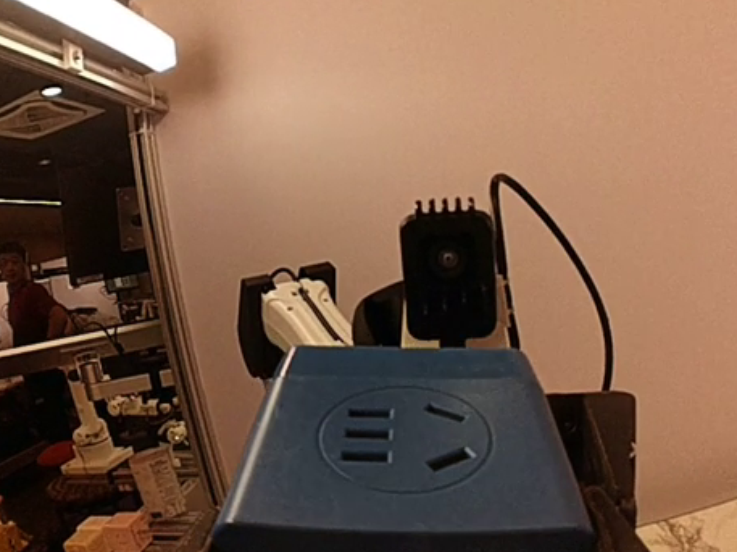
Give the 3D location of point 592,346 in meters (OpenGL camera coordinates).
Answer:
(0.313, -0.100, -0.735)

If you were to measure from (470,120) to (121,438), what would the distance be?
1167 millimetres

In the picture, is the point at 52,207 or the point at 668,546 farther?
the point at 52,207

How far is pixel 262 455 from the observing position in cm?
8.9

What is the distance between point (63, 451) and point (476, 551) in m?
3.47

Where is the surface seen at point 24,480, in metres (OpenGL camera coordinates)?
(-2.190, -1.317, -2.935)

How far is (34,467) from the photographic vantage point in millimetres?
3108

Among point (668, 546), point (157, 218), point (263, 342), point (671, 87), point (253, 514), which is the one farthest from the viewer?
point (157, 218)

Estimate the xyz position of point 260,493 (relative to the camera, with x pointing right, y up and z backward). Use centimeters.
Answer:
(-1.7, -3.4, -8.1)

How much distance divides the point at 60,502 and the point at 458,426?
174.0 centimetres

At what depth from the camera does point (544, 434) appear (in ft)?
0.30

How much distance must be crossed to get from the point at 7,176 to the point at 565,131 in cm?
496.7

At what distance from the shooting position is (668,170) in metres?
0.70

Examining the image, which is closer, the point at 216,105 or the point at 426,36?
the point at 426,36

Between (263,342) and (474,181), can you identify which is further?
(474,181)

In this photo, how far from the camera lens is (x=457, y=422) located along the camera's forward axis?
9.5 centimetres

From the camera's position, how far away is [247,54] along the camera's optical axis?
0.77 meters

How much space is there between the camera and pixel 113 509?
1236mm

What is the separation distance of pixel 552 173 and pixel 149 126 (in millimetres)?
594

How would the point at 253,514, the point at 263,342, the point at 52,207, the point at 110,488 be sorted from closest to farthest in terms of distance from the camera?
the point at 253,514 → the point at 263,342 → the point at 110,488 → the point at 52,207

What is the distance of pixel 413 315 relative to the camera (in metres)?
0.22

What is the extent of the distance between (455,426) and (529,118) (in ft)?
2.31

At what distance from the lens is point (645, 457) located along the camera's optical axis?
2.416 ft
